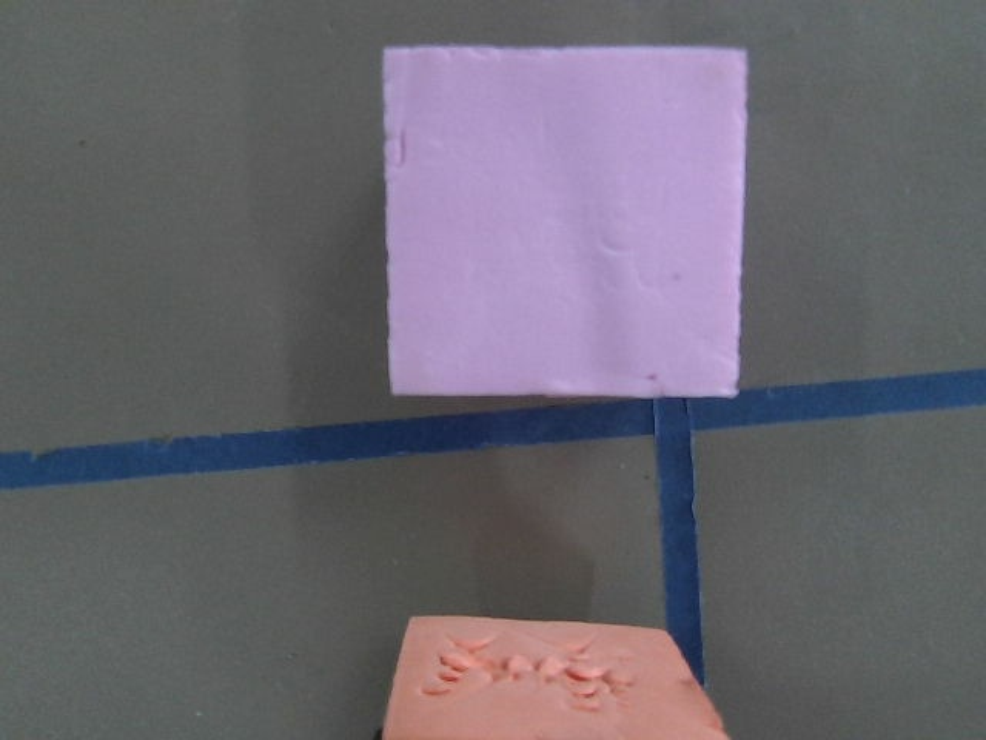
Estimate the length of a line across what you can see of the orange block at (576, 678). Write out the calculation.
Real size ~ 6.0 cm
Endpoints: (393, 678), (695, 678)
Apparent size = 695 - 393 = 302 px
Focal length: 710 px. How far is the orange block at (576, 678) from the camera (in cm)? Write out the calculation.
Depth = focal length * real size / apparent size = 710 * 6.0 / 302 = 14.1 cm
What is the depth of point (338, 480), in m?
0.18
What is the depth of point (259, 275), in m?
0.18
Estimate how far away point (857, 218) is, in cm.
18.3
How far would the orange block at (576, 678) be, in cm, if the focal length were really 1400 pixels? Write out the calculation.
Depth = focal length * real size / apparent size = 1400 * 6.0 / 302 = 27.8 cm
